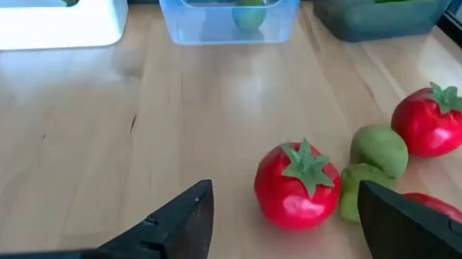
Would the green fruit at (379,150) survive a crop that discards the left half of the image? yes
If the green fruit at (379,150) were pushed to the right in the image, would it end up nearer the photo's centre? no
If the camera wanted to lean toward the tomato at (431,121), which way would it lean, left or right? right
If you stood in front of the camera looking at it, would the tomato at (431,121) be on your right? no
